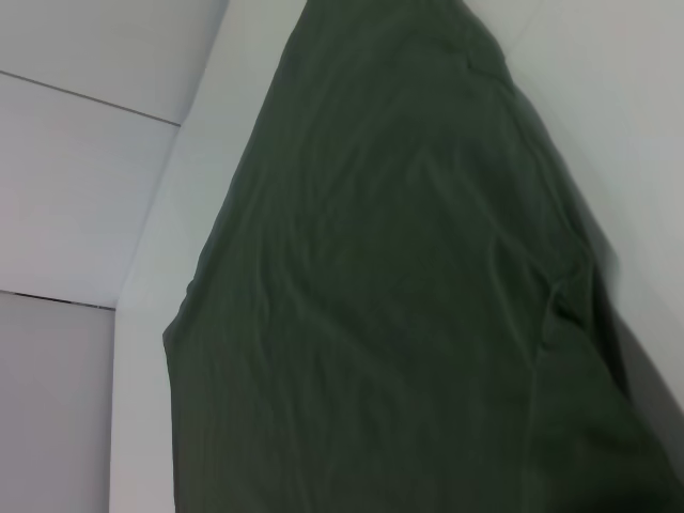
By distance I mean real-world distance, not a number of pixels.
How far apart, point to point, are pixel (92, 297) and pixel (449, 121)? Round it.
Roughly 96 centimeters.
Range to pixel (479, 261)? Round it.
Somewhere near 28 centimeters.
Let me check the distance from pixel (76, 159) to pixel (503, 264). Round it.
About 84 centimeters apart.
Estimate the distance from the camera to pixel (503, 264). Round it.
Maybe 26 centimeters.
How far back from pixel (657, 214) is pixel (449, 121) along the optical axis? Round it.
11 centimeters, approximately.
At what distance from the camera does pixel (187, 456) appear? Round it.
It's roughly 61 centimeters from the lens.
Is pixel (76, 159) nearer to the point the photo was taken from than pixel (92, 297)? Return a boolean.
True
